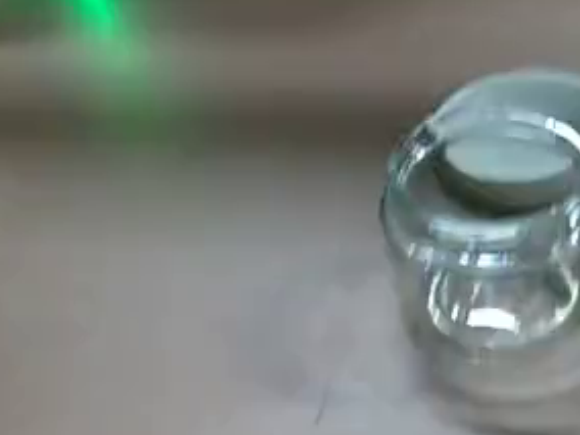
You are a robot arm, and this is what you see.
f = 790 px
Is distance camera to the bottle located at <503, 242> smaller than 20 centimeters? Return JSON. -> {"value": false}
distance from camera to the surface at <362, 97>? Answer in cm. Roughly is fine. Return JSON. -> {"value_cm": 46}
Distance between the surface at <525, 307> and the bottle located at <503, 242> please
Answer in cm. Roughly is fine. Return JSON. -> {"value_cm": 3}
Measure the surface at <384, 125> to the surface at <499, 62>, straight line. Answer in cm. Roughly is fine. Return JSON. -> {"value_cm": 8}
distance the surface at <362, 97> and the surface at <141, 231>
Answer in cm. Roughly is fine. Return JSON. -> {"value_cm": 15}
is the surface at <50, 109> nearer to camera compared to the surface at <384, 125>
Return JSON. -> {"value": false}
